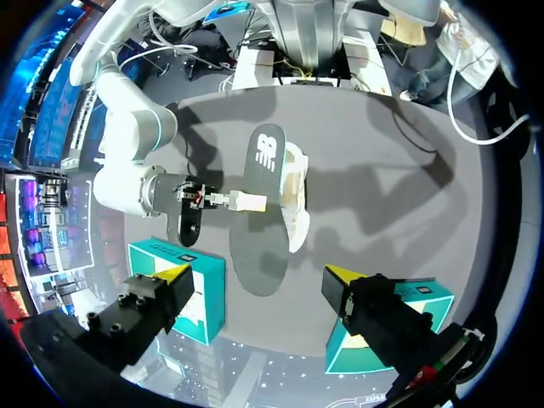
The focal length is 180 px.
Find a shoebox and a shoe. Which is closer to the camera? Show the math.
Shoebox: at (151, 255), depth: about 49.3 cm
Shoe: at (295, 165), depth: about 42.7 cm
Compare the depths: 42.7 < 49.3
Closer: shoe
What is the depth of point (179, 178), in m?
0.243
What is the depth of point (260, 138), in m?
0.266
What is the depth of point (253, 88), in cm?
54.5
